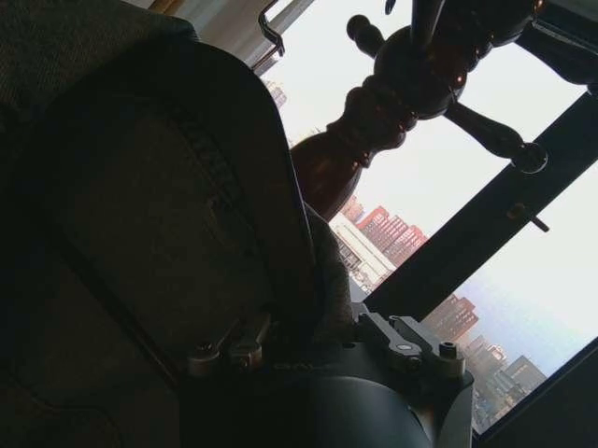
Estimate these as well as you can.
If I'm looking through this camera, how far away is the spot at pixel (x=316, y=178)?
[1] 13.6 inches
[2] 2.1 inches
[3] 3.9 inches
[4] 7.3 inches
[1] 13.6 inches
